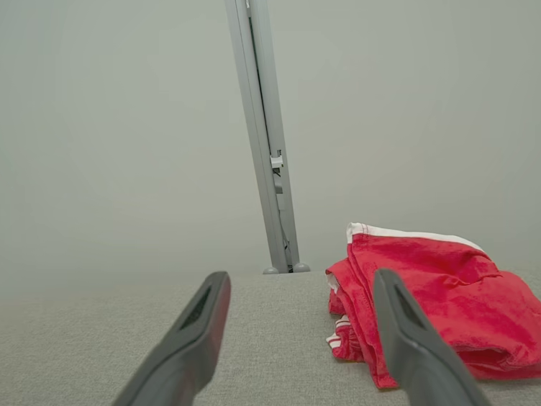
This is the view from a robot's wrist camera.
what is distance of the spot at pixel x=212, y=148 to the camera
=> 30.2 inches
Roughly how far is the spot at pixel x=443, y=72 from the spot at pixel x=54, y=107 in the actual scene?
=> 30.4 inches
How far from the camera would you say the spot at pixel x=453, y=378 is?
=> 2.5 inches
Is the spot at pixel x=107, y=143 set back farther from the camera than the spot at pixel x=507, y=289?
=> yes
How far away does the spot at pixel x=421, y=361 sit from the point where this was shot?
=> 2.8 inches
